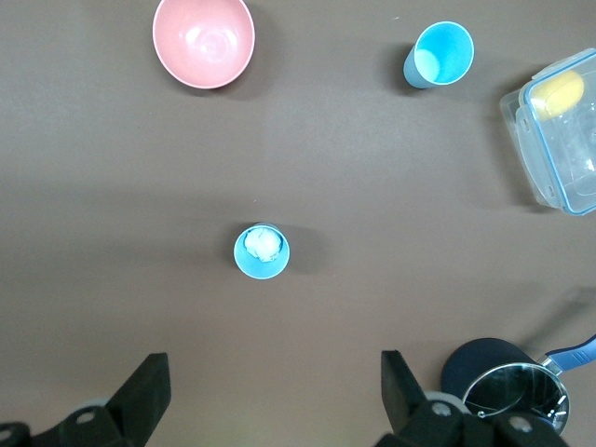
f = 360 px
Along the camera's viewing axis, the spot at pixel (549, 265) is 0.595 meters out.
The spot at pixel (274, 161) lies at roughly 0.556 meters from the camera.
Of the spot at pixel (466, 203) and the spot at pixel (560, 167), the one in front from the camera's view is the spot at pixel (560, 167).
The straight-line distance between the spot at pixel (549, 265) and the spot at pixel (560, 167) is 0.189 meters.
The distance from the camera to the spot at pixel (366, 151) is 0.555 meters.
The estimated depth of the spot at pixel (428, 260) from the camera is 0.590 meters.
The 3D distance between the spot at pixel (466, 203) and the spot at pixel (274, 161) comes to 0.312 meters.
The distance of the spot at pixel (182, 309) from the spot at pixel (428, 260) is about 0.414 meters.
